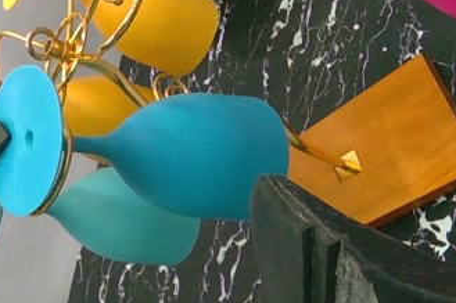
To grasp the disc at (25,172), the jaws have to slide left.
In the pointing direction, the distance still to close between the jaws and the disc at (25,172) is 2.8 inches.
